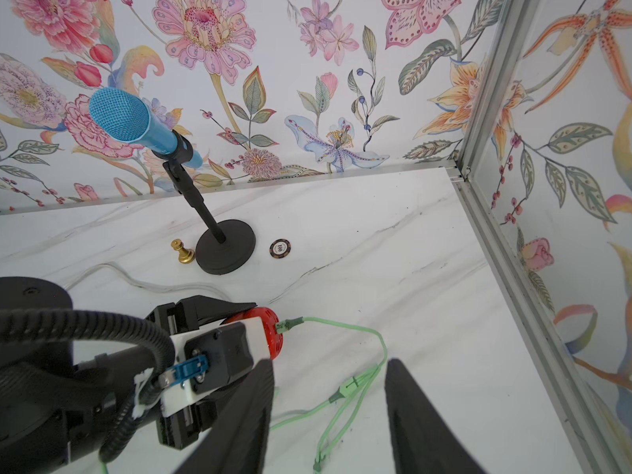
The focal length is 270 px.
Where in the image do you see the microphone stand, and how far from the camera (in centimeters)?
(234, 254), 49.2 centimeters

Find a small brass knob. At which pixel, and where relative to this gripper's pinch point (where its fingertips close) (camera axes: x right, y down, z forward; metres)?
[182,251], offset (-0.250, -0.023, 0.408)

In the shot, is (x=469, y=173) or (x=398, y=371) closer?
(x=398, y=371)

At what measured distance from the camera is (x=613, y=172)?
29.2 cm

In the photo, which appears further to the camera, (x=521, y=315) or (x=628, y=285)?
(x=521, y=315)

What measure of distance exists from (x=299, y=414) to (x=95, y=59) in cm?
61.4

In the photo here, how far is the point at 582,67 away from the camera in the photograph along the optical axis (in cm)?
31.5

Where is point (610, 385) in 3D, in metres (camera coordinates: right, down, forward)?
(0.369, 0.173, 0.320)

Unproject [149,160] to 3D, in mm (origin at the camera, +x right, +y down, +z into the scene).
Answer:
(-365, -159, 601)

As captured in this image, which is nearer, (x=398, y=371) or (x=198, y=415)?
(x=398, y=371)

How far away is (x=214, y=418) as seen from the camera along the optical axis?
0.22 metres

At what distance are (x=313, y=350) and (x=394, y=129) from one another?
1.427ft

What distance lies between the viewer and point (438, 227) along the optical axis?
1.574ft

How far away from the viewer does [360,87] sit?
48.6cm

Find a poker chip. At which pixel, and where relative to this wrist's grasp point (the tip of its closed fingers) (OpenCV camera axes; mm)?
[279,248], offset (-73, -28, 409)

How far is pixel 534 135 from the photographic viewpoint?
0.41m

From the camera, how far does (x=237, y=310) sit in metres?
0.27

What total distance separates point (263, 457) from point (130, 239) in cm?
61.4

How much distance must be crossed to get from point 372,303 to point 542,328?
0.862 ft

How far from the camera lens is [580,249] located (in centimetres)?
34.6
